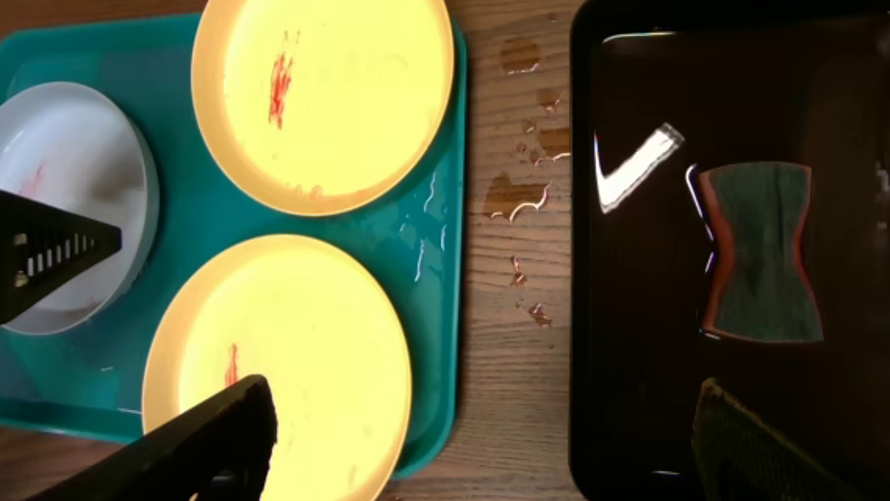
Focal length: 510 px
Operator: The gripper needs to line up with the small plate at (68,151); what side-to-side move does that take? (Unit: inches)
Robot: 12.9 in left
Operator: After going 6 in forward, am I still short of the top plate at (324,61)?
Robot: yes
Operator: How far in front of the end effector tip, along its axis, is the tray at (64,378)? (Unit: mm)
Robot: 223 mm
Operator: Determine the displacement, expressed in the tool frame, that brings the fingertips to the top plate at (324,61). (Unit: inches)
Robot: 4.2 in left, then 1.0 in up, then 11.0 in forward
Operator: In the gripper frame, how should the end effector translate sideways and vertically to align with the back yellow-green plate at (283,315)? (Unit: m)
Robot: 0.132 m left, then 0.125 m down
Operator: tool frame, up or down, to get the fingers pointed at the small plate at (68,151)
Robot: down
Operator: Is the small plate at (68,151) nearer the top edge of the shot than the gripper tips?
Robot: yes
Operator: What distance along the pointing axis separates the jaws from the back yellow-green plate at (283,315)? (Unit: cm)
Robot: 20.4 cm
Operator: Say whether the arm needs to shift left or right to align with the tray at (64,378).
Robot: left
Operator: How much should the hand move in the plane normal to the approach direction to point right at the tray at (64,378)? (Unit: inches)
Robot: 12.5 in left, then 7.8 in down
